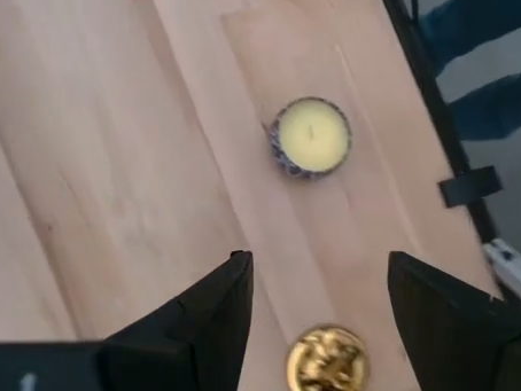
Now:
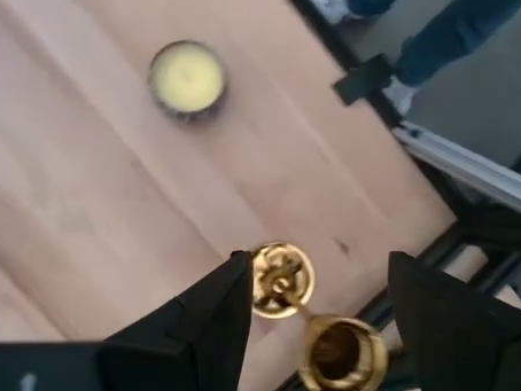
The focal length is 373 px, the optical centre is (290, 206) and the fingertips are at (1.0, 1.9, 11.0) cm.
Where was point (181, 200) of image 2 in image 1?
[258, 251]
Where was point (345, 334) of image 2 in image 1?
out of view
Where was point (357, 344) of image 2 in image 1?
out of view
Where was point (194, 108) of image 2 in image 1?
[310, 167]
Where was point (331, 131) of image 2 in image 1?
[424, 228]
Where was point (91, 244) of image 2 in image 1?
[149, 268]
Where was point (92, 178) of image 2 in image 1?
[176, 201]
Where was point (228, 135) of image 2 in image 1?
[325, 201]
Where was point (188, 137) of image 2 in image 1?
[286, 190]
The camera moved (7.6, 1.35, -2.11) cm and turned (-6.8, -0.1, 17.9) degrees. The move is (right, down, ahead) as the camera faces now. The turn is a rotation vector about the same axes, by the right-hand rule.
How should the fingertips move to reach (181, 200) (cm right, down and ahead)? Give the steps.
Match in image 1: (258, 251)
Lens distortion: small
Without the rotation = (258, 251) rotated by (6.8, 0.1, -17.9) degrees = (267, 215)
Parallax in x = 267 - 181 = 86 px
Pixels from centre = 267 - 290 = -23 px
Depth = (focal length * move right - pixels from centre * move ahead) / parallax = (373 * 7.6 - (-23) * (-2.11)) / 86 = (2834.8 - 48.53) / 86 = 2786.27 / 86 = 32.4 cm
Right of the camera = (x - centre x) * depth / focal length = (181 - 290) * 32.4 / 373 = -9.5 cm
Down from the camera = (y - centre y) * depth / focal length = (200 - 206) * 32.4 / 373 = -0.5 cm
Offset = (right, down, depth) - fingertips = (-9.5, -0.5, 32.4) - (1.0, 1.9, 11.0) = (-10.5, -2.4, 21.4) cm
Is that point where the fingertips would close? no
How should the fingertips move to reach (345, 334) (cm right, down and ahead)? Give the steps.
Match in image 1: out of view, so can't triangulate
Depth ~ 15.0 cm
Right of the camera = (x - centre x) * depth / focal length = (345 - 290) * 15.0 / 373 = 2.2 cm
Down from the camera = (y - centre y) * depth / focal length = (334 - 206) * 15.0 / 373 = 5.1 cm
Offset = (right, down, depth) - fingertips = (2.2, 5.1, 15.0) - (1.0, 1.9, 11.0) = (1.2, 3.2, 4.0) cm
Is that point where the fingertips would close? no
